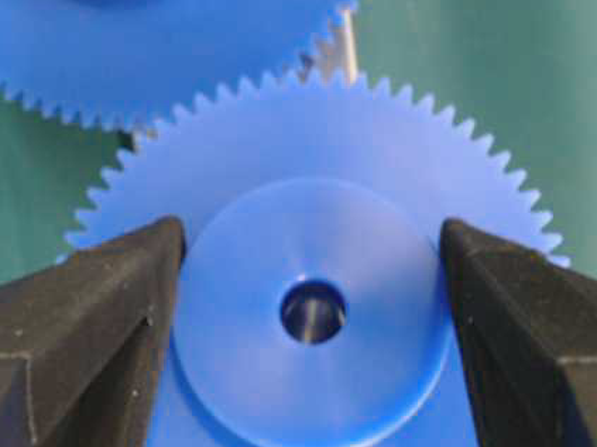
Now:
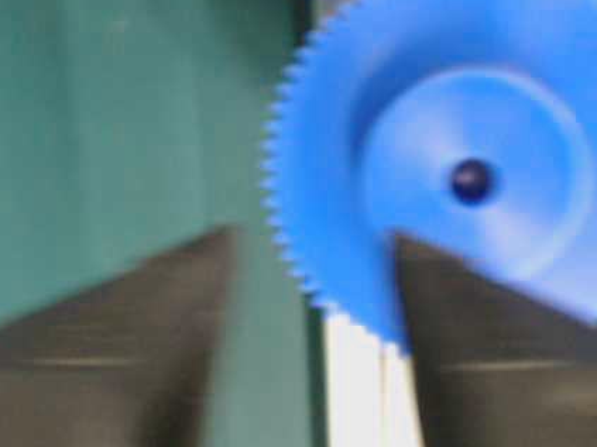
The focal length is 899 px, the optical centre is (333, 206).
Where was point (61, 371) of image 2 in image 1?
on the gripper
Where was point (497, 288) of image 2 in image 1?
on the gripper
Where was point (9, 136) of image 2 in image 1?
out of view
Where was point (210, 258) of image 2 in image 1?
on the gripper
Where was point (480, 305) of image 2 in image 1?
on the gripper
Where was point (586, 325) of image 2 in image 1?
on the gripper
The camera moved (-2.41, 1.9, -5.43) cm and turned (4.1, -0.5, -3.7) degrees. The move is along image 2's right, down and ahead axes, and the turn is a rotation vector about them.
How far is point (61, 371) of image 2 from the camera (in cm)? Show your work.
Same point in image 1: it moves with the camera, so can't triangulate
Depth by eye ≈ 9.6 cm
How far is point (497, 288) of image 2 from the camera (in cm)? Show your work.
Same point in image 1: it moves with the camera, so can't triangulate
Depth by eye ≈ 12.3 cm
